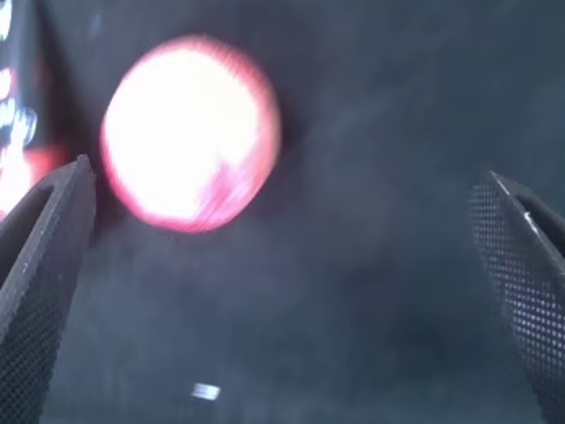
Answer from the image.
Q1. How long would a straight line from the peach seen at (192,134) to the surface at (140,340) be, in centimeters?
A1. Straight line: 15.8 cm.

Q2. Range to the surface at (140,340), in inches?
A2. Approximately 11.6 in.

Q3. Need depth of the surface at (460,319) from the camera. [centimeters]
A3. Its depth is about 27.0 cm.

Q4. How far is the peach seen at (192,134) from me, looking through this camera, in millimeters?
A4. 181 mm.

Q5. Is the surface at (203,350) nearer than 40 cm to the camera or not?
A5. Yes

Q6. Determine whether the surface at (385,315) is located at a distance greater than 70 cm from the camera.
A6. No

